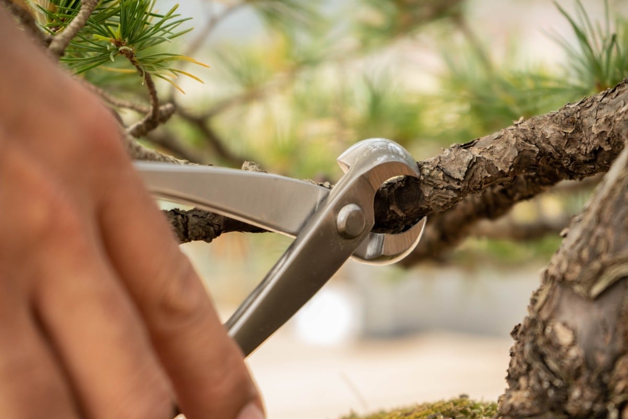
between the concave branch cutter and the point at x=29, y=211 which is further from camera Answer: concave branch cutter
between the point at x=339, y=202 and the point at x=76, y=106 which is further from camera Answer: point at x=339, y=202
What's the distance from my viewpoint to the point at x=275, y=287? I need it in inches. Answer: 10.7
